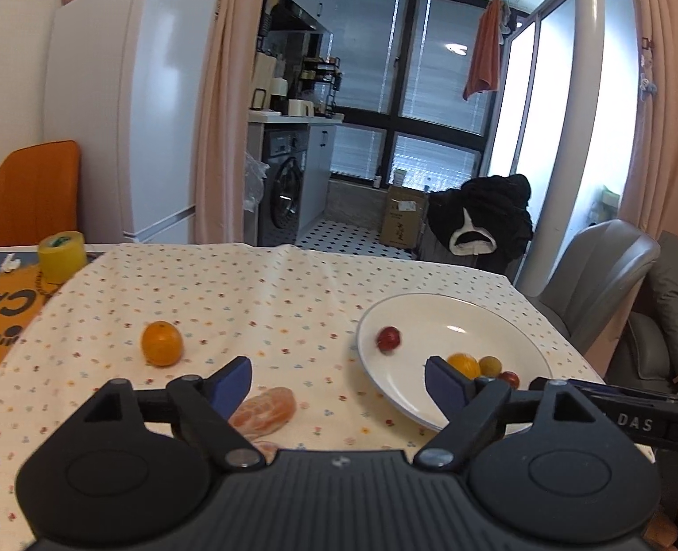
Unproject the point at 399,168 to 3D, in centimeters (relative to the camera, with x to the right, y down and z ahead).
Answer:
(52.1, -92.7, 271.0)

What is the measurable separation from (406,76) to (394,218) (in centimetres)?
122.5

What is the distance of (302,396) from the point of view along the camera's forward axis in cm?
26.7

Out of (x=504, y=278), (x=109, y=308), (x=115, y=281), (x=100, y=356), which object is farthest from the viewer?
(x=504, y=278)

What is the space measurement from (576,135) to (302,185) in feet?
5.49

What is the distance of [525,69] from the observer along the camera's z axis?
5.070 ft

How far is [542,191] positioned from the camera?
1189mm

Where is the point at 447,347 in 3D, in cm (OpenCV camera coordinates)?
(11.9, 7.9, 34.3)

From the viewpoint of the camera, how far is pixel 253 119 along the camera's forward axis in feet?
4.55

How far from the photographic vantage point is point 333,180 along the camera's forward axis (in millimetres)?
2766

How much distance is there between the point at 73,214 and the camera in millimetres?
705

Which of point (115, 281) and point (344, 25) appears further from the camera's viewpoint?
point (344, 25)

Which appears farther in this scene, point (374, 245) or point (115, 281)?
point (374, 245)

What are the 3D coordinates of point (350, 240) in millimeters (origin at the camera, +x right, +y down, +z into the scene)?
(89, -270, 2557)

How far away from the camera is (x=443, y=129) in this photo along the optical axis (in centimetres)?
244.2

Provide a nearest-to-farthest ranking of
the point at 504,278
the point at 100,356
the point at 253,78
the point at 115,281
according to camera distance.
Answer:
the point at 100,356 < the point at 115,281 < the point at 504,278 < the point at 253,78

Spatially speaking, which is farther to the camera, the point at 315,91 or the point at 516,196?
the point at 315,91

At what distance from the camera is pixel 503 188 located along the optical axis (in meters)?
1.16

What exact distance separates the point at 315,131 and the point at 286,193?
0.59 m

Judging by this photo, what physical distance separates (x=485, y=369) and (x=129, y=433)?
316 mm

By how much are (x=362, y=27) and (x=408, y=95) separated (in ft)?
2.54

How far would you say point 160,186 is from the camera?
90.4 cm

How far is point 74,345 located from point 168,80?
0.87 metres
